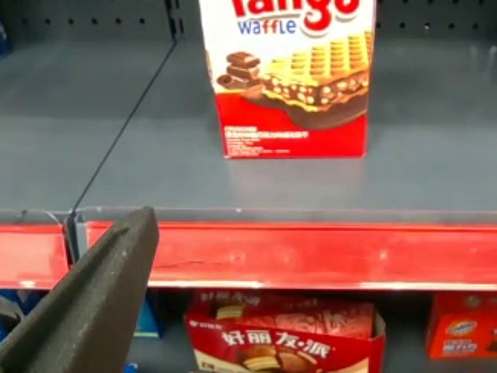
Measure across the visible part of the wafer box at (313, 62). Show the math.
True size: about 9.1 cm
Opposite edges: (207, 62), (372, 62)
Size in pixels = 372 - 207 = 165 px
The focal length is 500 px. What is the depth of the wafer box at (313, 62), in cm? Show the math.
Distance from the camera = focal length * true size / size in pixels = 500 * 9.1 / 165 = 27.6 cm
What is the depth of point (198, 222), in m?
0.27
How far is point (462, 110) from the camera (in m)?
0.36
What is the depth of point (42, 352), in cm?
8.0
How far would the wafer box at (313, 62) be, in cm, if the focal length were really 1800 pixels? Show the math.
Distance from the camera = focal length * true size / size in pixels = 1800 * 9.1 / 165 = 99.3 cm
